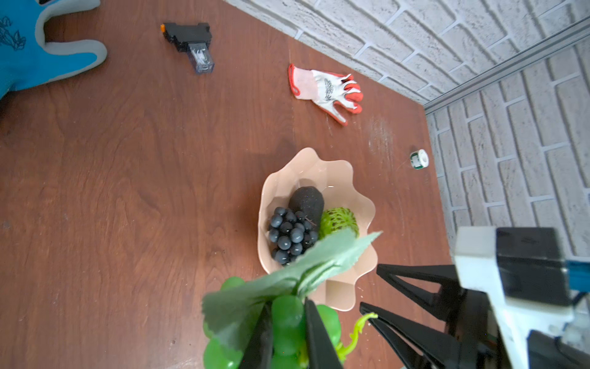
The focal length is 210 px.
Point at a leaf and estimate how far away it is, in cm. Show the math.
Position in the image: (296, 275)
Endpoints: (212, 331), (347, 228)
Span in pixels = sqrt((347 - 212)^2 + (331 - 228)^2) = 170 px
Physical span ≈ 7.5 cm
Depth = focal length * physical span / span in pixels = 210 * 7.5 / 170 = 9.3 cm
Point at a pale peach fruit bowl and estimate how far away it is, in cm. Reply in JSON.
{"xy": [306, 171], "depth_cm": 37.9}
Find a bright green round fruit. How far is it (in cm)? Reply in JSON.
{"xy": [339, 218], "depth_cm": 35.5}
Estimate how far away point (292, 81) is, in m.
0.447
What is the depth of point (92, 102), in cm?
26.7
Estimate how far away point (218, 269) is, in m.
0.306
